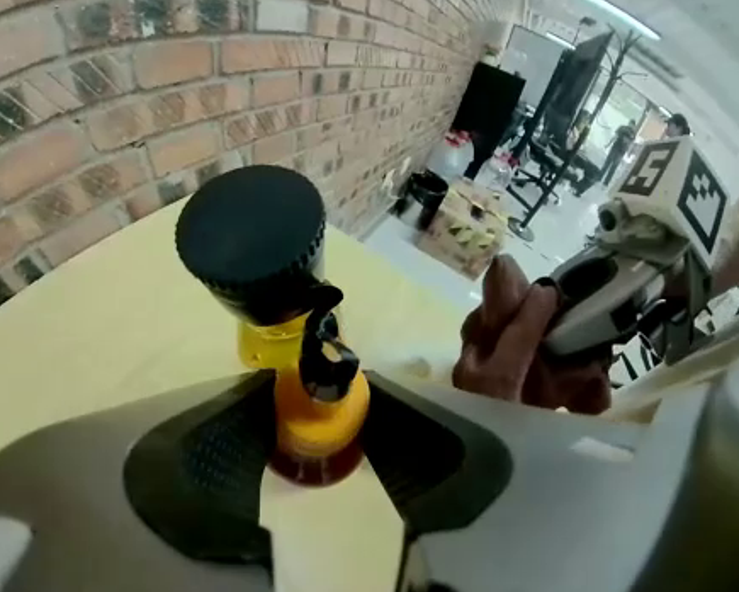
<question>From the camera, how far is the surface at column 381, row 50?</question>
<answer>49.4 centimeters</answer>
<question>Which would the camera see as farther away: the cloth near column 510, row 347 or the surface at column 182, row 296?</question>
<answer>The surface at column 182, row 296</answer>
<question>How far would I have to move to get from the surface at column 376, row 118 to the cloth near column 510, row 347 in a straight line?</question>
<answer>80.6 centimeters</answer>
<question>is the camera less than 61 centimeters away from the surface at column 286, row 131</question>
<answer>Yes</answer>
